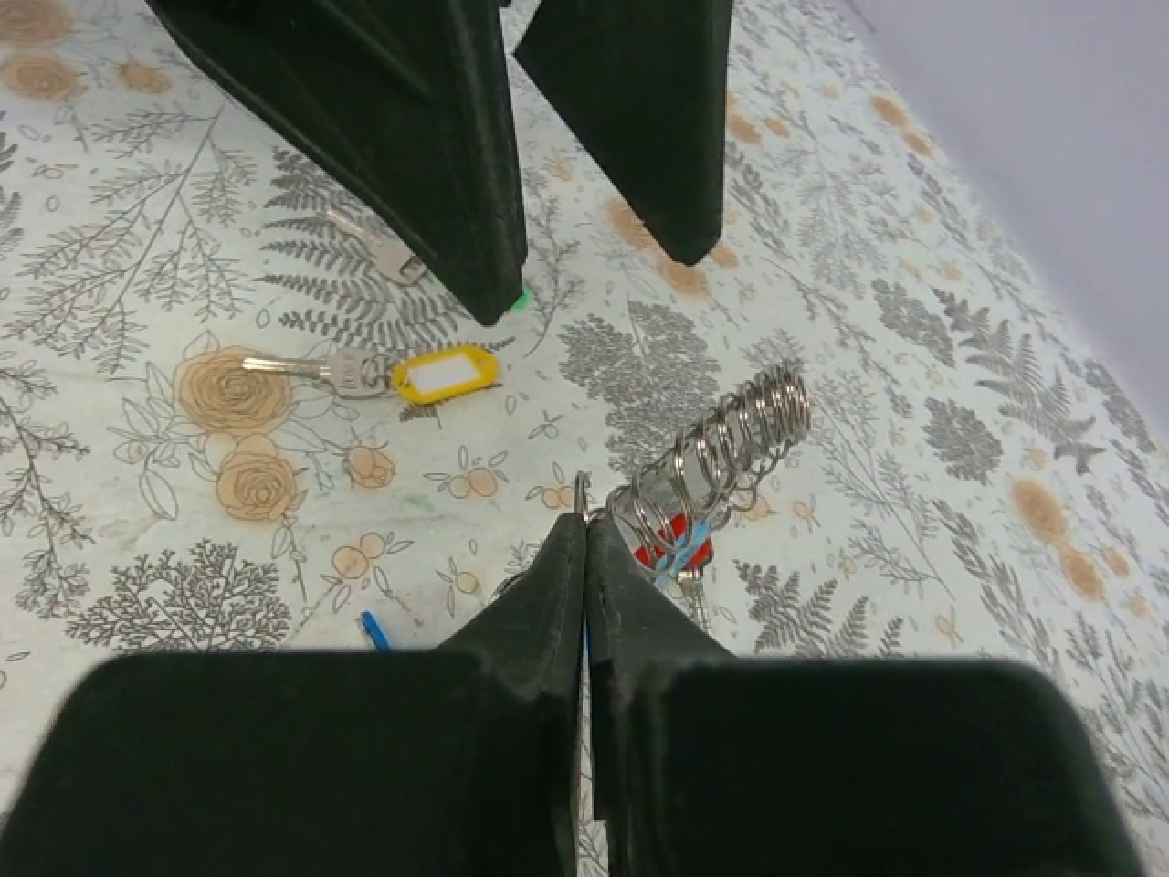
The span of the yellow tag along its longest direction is 4.6 cm.
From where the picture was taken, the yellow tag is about 29.3 cm away.
